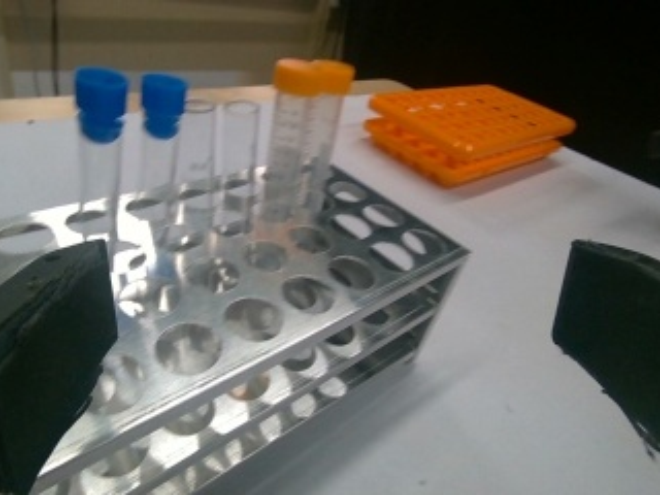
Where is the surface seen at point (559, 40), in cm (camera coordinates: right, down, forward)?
(55.6, -50.6, 114.3)

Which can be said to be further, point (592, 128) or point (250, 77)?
point (250, 77)

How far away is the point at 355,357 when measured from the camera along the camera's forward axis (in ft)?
0.606

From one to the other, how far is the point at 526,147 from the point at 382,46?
1183 mm

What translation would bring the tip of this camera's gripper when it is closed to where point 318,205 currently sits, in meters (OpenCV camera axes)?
(-0.004, -0.021, 0.094)

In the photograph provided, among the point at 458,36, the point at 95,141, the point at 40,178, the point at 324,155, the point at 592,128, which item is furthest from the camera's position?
the point at 458,36

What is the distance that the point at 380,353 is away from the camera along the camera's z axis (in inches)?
8.63

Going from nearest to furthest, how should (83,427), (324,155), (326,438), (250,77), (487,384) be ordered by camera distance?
(83,427)
(326,438)
(324,155)
(487,384)
(250,77)

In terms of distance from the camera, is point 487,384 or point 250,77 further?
point 250,77

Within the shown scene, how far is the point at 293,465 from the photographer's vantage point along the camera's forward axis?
0.183m

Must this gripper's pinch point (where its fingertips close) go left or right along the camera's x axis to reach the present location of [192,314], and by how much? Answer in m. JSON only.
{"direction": "left", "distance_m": 0.042}

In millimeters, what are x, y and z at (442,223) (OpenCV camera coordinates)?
(92, -20, 383)

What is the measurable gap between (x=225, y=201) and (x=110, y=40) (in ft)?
5.049

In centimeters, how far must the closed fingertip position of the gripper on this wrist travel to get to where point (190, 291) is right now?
5.7

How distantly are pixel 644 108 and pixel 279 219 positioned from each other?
3.721 feet

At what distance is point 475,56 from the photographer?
133.0cm

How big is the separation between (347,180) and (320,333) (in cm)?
10.8

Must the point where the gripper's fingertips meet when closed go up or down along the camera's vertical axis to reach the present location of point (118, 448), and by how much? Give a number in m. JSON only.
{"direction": "down", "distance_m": 0.049}

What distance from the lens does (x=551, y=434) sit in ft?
0.767

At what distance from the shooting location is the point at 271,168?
0.214 m

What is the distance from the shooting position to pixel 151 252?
154mm

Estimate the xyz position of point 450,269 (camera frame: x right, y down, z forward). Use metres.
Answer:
(0.052, 0.009, 0.200)

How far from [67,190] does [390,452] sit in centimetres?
26.1

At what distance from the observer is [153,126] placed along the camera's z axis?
15.7 centimetres

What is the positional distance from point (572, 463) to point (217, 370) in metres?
0.188

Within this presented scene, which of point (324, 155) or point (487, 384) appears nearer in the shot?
point (324, 155)

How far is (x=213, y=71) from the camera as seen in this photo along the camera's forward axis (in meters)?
1.725
